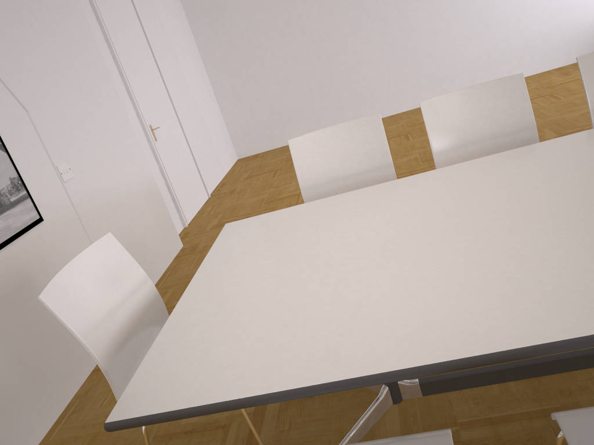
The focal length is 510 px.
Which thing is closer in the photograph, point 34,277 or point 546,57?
point 34,277

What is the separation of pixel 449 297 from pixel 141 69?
4376mm

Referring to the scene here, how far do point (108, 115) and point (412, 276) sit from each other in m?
3.11

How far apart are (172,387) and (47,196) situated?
2112mm

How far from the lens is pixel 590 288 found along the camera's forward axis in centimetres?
111

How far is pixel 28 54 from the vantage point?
3.10 metres

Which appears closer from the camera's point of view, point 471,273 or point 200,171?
point 471,273

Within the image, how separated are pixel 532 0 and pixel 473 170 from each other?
17.1 feet

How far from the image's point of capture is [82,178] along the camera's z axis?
10.9 feet

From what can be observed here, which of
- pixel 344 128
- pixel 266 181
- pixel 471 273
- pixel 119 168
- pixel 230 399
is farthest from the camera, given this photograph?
pixel 266 181

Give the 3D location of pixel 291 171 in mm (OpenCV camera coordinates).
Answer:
(-61, -443, 5701)

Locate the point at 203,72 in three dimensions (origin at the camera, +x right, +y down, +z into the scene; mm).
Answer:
(-1223, -1835, 6754)

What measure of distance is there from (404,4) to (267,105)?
2.13 metres

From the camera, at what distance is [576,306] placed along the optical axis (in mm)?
1070

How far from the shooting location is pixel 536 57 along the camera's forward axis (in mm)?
6346

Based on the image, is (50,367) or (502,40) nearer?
(50,367)

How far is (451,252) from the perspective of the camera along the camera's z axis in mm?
1442

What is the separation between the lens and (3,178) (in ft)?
8.65

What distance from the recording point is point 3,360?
2.38 metres

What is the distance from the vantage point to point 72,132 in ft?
11.0

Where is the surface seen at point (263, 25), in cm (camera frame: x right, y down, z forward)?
(-43, -237, 655)

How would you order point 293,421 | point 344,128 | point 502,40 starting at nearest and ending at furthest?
1. point 293,421
2. point 344,128
3. point 502,40

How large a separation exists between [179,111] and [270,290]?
4.42 metres
